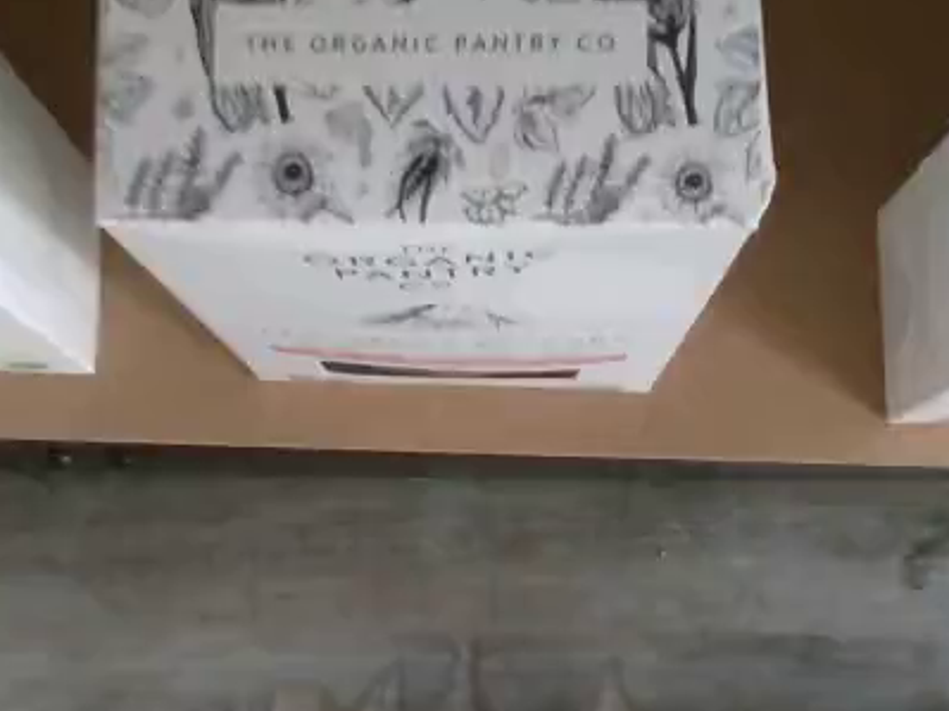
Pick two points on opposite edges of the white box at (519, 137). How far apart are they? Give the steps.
Real size ≈ 11.9 cm
Endpoints: (101, 137), (769, 137)
Apparent size = 769 - 101 = 668 px
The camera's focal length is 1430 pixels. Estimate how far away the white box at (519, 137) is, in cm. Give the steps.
Depth = focal length × real size / apparent size = 1430 × 11.9 / 668 = 25.5 cm
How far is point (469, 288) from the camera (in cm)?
29.5
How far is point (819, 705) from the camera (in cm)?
49.0
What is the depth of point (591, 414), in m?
0.433
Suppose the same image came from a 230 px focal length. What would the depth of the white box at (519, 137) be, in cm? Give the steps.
Depth = focal length × real size / apparent size = 230 × 11.9 / 668 = 4.1 cm
